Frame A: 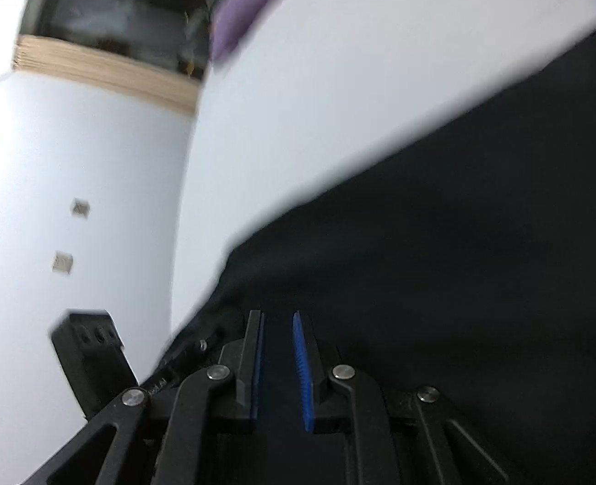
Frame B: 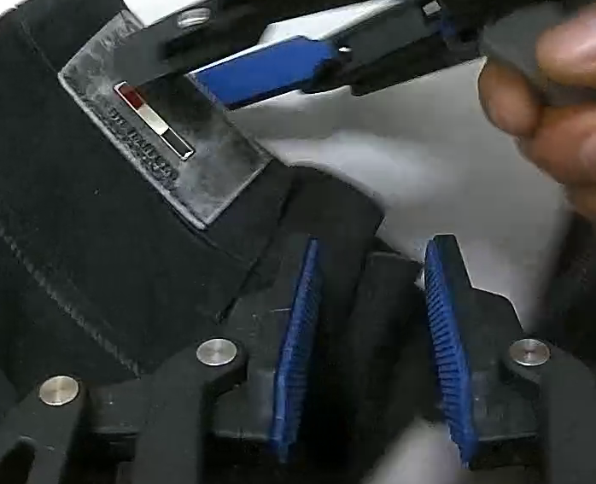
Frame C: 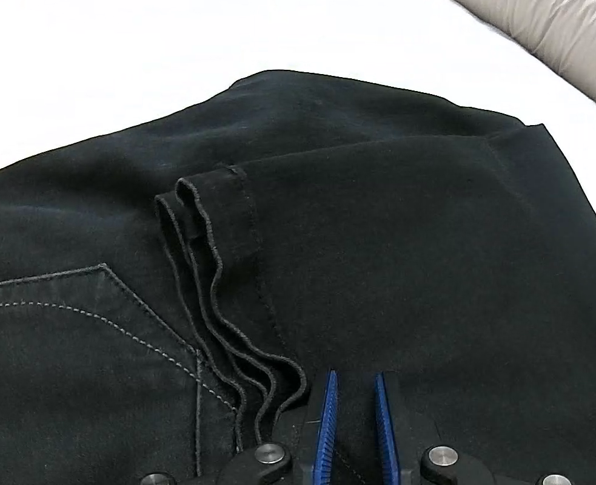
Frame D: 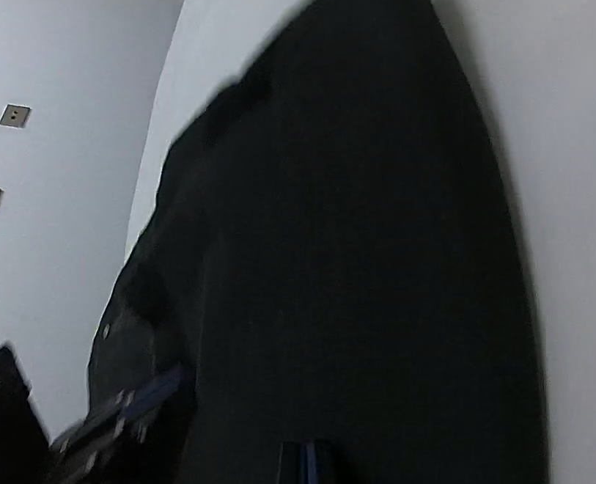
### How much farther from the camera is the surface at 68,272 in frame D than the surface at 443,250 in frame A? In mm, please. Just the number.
1066

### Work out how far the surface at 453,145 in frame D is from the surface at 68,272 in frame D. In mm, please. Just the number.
1296

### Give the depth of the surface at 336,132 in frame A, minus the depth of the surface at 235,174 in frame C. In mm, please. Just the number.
42

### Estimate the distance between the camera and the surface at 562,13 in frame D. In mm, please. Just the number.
84

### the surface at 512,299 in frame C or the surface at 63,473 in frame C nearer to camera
surface at 63,473 in frame C

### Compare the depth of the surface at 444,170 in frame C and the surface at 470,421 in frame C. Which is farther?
surface at 444,170 in frame C

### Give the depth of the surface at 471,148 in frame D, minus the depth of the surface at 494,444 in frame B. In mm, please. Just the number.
32

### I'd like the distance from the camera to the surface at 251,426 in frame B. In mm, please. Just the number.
76

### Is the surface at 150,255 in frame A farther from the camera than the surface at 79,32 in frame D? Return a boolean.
False

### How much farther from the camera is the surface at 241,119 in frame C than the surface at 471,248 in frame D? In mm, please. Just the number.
86

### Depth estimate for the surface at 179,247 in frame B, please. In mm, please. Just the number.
196

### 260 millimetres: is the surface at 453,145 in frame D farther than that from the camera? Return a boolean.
False

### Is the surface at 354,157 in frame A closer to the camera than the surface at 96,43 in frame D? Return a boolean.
True

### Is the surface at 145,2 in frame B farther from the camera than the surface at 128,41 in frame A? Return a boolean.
False

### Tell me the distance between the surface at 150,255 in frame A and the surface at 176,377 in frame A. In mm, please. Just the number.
1263

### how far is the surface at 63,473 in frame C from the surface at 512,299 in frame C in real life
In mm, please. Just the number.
194

